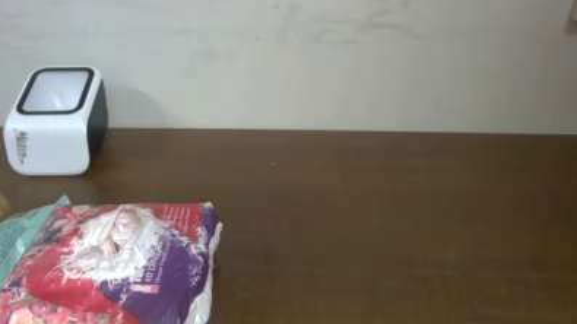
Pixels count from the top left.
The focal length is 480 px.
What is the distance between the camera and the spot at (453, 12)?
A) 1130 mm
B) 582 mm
B

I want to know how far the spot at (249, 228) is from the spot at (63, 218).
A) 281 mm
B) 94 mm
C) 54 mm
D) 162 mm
D

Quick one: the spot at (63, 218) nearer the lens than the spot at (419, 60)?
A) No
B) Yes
B

